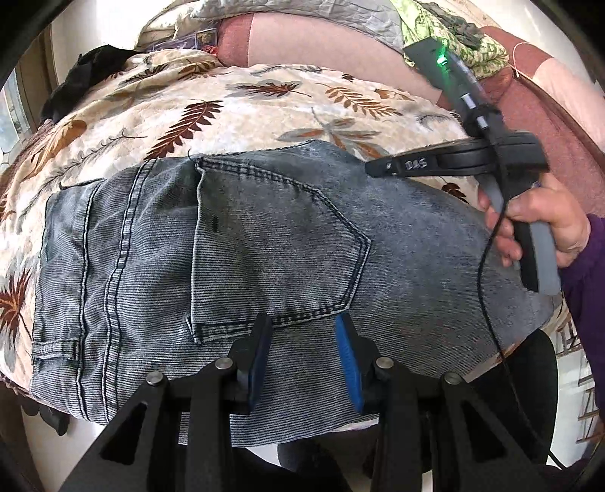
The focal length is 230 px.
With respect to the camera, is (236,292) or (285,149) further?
(285,149)

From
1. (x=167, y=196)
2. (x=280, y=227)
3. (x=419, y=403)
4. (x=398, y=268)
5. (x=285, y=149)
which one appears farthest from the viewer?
(x=285, y=149)

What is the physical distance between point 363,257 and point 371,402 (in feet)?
0.39

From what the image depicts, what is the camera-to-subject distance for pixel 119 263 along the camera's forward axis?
101 mm

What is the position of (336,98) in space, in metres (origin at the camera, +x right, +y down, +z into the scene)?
(0.066, -0.307, 0.359)

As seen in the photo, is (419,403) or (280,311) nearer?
(419,403)

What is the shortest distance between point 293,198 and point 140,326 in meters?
0.13

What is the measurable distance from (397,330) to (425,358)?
0.03 m

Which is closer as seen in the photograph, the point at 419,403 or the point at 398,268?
the point at 419,403

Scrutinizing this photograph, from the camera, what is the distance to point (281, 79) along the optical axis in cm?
37.8

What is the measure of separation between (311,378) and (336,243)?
0.309ft

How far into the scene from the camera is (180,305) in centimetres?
10.5

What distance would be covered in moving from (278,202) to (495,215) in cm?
17.0

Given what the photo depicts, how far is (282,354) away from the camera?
0.402ft

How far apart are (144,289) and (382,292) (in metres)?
0.15

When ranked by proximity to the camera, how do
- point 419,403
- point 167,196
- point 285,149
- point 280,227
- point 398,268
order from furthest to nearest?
point 285,149 > point 398,268 > point 280,227 > point 167,196 > point 419,403

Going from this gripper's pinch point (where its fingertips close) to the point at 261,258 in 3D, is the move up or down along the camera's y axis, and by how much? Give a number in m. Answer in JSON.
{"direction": "up", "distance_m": 0.036}

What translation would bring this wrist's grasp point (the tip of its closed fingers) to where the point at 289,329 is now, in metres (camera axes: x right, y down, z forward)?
(-0.007, 0.005, 0.000)

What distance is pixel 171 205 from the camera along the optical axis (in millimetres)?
118

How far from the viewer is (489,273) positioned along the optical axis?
0.20m

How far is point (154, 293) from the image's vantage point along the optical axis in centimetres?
10.1

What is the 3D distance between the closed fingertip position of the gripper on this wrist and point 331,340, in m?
0.02

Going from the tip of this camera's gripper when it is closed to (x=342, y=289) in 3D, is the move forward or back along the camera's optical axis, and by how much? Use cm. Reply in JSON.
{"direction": "forward", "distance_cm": 2.4}

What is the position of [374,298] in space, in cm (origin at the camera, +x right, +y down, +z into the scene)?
(5.2, 2.7, 15.9)

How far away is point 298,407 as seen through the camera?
0.11 metres

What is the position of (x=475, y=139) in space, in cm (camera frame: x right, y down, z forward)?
(10.6, -7.4, 9.8)

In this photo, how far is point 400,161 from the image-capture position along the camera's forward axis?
151 mm
